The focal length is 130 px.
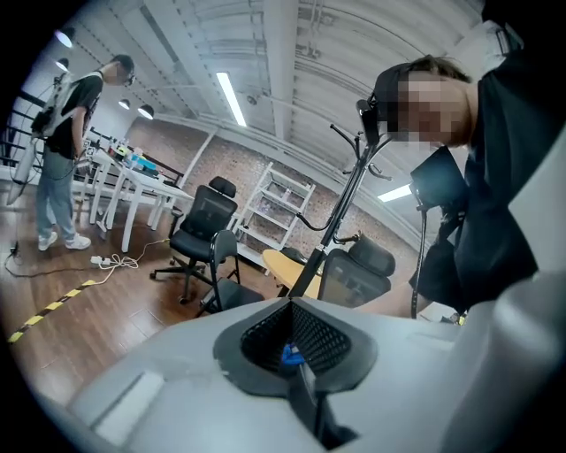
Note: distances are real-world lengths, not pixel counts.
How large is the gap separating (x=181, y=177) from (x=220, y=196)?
6.635 feet

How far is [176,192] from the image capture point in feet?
3.872

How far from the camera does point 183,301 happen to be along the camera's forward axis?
2.731 feet

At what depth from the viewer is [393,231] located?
107.42 inches

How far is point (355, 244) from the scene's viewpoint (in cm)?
57.1

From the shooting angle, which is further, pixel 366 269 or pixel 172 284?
pixel 172 284

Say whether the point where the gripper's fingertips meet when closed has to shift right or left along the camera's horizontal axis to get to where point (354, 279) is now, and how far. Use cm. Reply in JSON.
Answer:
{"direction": "right", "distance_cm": 31.6}

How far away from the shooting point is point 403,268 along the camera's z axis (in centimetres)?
270.0

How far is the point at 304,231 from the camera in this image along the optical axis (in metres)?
2.556

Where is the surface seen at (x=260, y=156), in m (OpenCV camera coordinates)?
(-0.546, -1.576, 2.637)

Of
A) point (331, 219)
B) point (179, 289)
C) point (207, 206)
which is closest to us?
point (331, 219)

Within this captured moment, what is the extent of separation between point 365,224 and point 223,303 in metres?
3.088

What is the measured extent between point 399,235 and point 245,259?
138.26 inches

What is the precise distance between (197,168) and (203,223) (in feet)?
7.196

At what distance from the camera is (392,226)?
271.6 cm

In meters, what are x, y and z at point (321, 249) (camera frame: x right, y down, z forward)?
(0.123, 0.068, 0.449)

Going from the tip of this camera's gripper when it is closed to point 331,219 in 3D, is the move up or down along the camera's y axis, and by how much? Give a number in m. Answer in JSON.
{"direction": "up", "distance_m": 0.086}

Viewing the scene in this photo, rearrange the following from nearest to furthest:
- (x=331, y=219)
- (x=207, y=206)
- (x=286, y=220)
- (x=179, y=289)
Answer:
(x=331, y=219), (x=179, y=289), (x=207, y=206), (x=286, y=220)

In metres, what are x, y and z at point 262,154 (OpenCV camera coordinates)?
(-0.509, -1.618, 2.636)

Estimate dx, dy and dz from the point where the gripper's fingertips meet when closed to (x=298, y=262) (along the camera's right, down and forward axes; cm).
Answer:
(10.6, 24.5, 107.4)

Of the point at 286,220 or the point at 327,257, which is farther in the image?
the point at 286,220

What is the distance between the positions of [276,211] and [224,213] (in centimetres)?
129.1

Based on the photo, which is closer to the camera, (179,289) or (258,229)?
(179,289)

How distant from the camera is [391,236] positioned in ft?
8.956

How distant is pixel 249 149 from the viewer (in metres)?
2.624

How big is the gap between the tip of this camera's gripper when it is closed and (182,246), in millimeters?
1046

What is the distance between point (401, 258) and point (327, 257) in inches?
138.06
